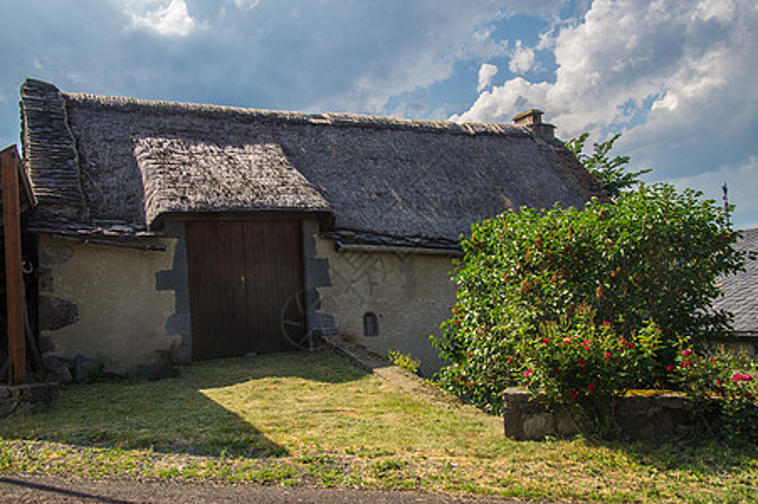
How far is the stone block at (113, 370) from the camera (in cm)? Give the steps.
Endpoints: (102, 370), (128, 370)
Actual span ≈ 33.9 cm
Span in pixels = 128 - 102 = 26 px
Focal length ≈ 610 px
Depth = focal length · actual span / span in pixels = 610 · 33.9 / 26 = 795.3 cm
